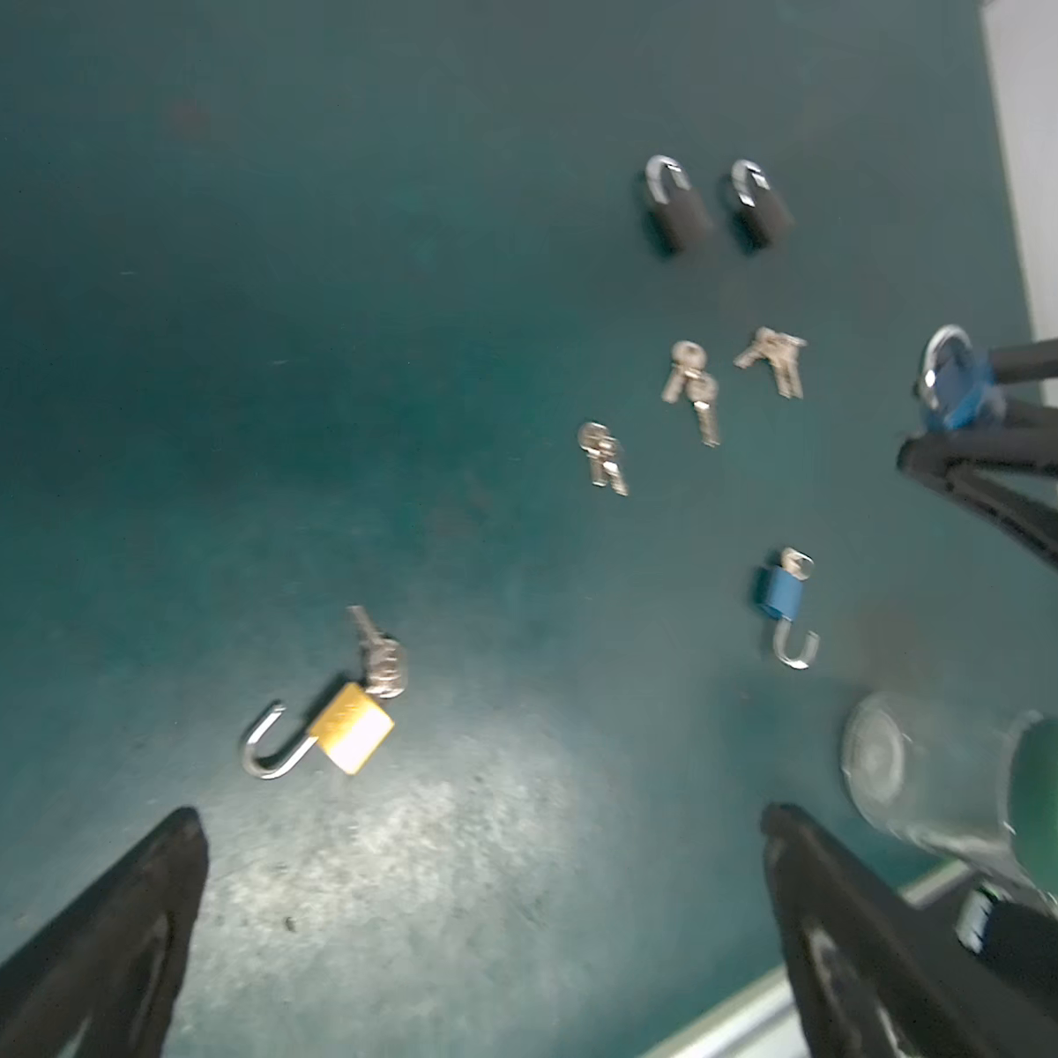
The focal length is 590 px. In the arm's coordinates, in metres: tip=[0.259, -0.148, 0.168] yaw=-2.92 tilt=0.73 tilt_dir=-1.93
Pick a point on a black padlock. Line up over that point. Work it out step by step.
Black padlock: at (678, 207)
Going straight down, the gripper lands at: (294, 693)
Error right in the image ≈ 0.206 m
Error up in the image ≈ 0.247 m
Image right, in the arm's axes = (cos(yaw), sin(yaw)) = (cos(-2.92), sin(-2.92)) = (-0.976, -0.220)
Image up, in the arm's axes = (-sin(yaw), cos(yaw)) = (0.220, -0.976)
Move = error right × image right + error up × image up = 0.206 × (-0.976, -0.220) + 0.247 × (0.220, -0.976) = (-0.147, -0.286) m
New position = tip + move = (0.259, -0.148) + (-0.147, -0.286) = (0.112, -0.434) m
Length of the move = √((-0.147)² + (-0.286)²) = 0.322 m
Lined up already (within 0.02 m)? 0.322 ≥ 0.02, so no
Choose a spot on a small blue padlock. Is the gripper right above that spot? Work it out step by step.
Small blue padlock: at (784, 578)
Going straight down, the gripper lands at: (294, 693)
Error right in the image ≈ 0.283 m
Error up in the image ≈ 0.044 m
Image right, in the arm's axes = (cos(yaw), sin(yaw)) = (cos(-2.92), sin(-2.92)) = (-0.976, -0.220)
Image up, in the arm's axes = (-sin(yaw), cos(yaw)) = (0.220, -0.976)
Move = error right × image right + error up × image up = 0.283 × (-0.976, -0.220) + 0.044 × (0.220, -0.976) = (-0.267, -0.105) m
New position = tip + move = (0.259, -0.148) + (-0.267, -0.105) = (-0.008, -0.253) m
Length of the move = √((-0.267)² + (-0.105)²) = 0.287 m
Lined up (within 0.02 m)? 0.287 ≥ 0.02, so no
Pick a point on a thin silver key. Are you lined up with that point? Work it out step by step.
Thin silver key: at (701, 387)
Going straight down, the gripper lands at: (294, 693)
Error right in the image ≈ 0.228 m
Error up in the image ≈ 0.151 m
Image right, in the arm's axes = (cos(yaw), sin(yaw)) = (cos(-2.92), sin(-2.92)) = (-0.976, -0.220)
Image up, in the arm's axes = (-sin(yaw), cos(yaw)) = (0.220, -0.976)
Move = error right × image right + error up × image up = 0.228 × (-0.976, -0.220) + 0.151 × (0.220, -0.976) = (-0.189, -0.198) m
New position = tip + move = (0.259, -0.148) + (-0.189, -0.198) = (0.070, -0.346) m
Length of the move = √((-0.189)² + (-0.198)²) = 0.274 m
Lined up (within 0.02 m)? 0.274 ≥ 0.02, so no
